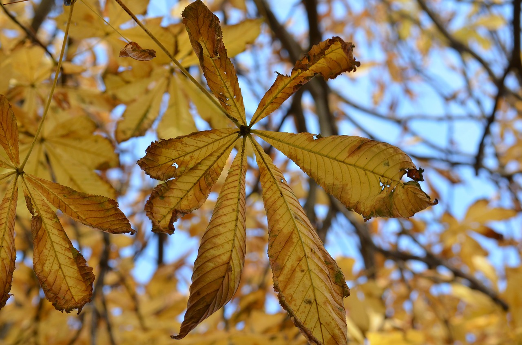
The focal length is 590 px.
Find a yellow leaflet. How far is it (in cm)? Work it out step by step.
Position in the image: (221, 250)
Edge pixels: (182, 337), (244, 139)
Span in the image = sqrt((244 - 182)^2 + (337 - 139)^2) = 207 px
Physical span: about 14.0 cm
Distance from the camera = focal length * physical span / span in the image = 590 * 14.0 / 207 = 39.9 cm
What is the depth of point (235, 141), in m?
0.450
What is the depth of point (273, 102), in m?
0.448
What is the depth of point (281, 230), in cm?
41.2
